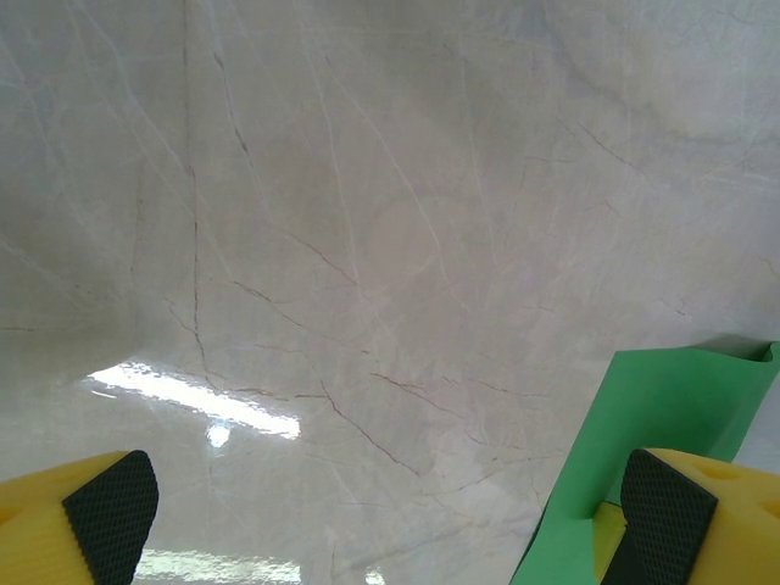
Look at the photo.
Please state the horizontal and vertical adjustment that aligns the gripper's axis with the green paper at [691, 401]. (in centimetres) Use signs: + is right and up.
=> [17.2, -9.8]
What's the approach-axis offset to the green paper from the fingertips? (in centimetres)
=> 14.4
